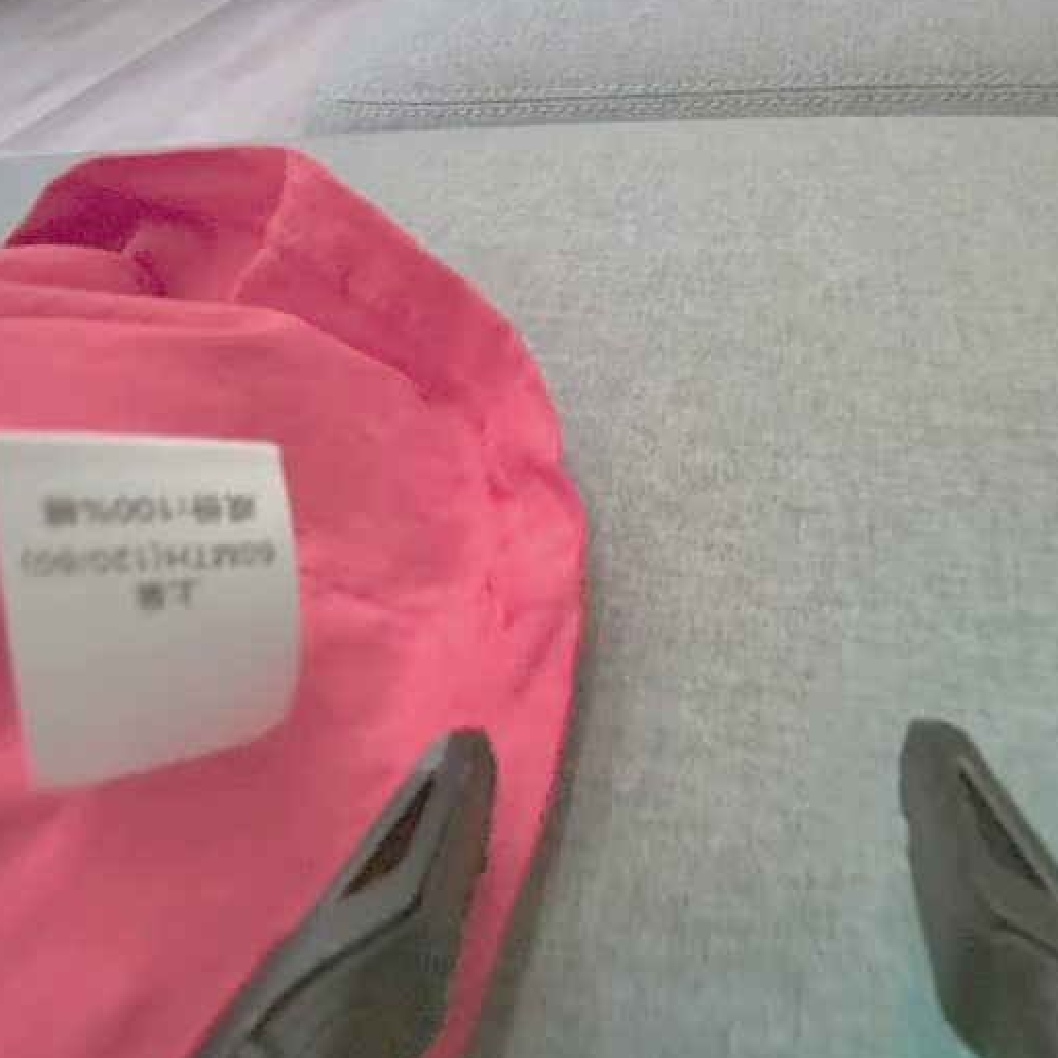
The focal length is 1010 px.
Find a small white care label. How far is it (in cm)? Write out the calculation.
Pixel: (144, 524)
Endpoints: (130, 436), (173, 760)
Apparent span = sqrt((173 - 130)**2 + (760 - 436)**2) = 327 px
True span ~ 3.2 cm
Distance = focal length * true span / apparent span = 1010 * 3.2 / 327 = 9.9 cm
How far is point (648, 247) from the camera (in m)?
0.216
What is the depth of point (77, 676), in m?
0.094
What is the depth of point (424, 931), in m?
0.083
